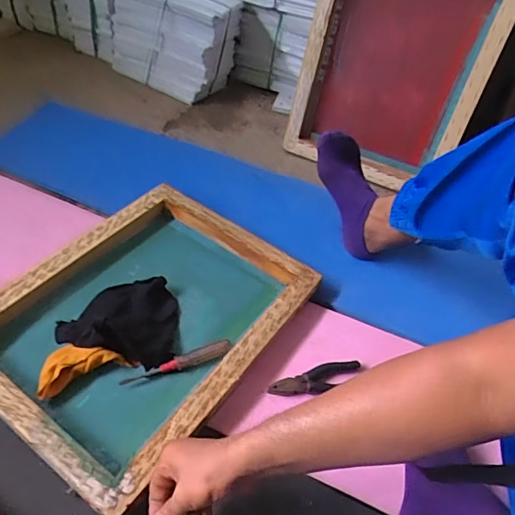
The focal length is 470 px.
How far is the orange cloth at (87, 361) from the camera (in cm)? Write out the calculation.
Opposite edges: (39, 399), (136, 362)
Physical span ≈ 15.1 cm
Span in pixels = sqrt((136 - 39)^2 + (399 - 362)^2) = 104 px
Depth = focal length * physical span / span in pixels = 470 * 15.1 / 104 = 68.2 cm
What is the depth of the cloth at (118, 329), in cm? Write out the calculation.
Opposite edges: (55, 325), (179, 324)
Physical span ≈ 19.1 cm
Span in pixels = sqrt((179 - 55)^2 + (325 - 324)^2) = 124 px
Depth = focal length * physical span / span in pixels = 470 * 19.1 / 124 = 72.4 cm
